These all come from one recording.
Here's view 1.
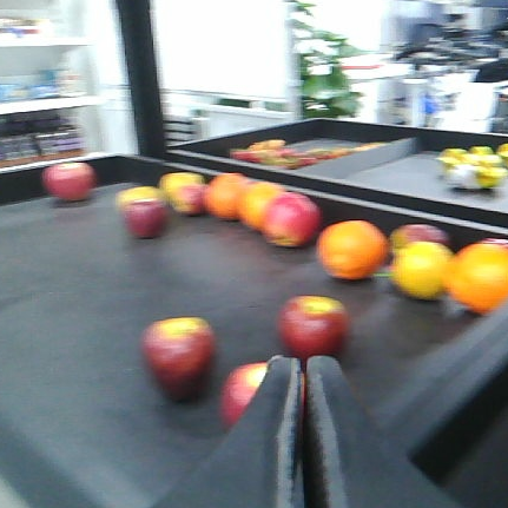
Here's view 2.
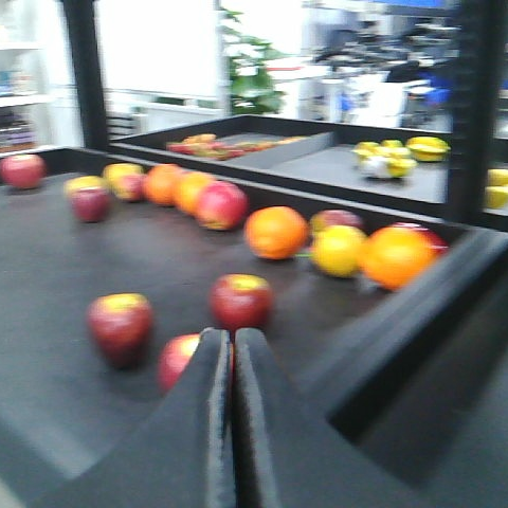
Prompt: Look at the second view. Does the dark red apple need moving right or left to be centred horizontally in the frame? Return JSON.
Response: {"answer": "right"}

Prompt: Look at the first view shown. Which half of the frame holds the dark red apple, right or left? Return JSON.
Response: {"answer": "left"}

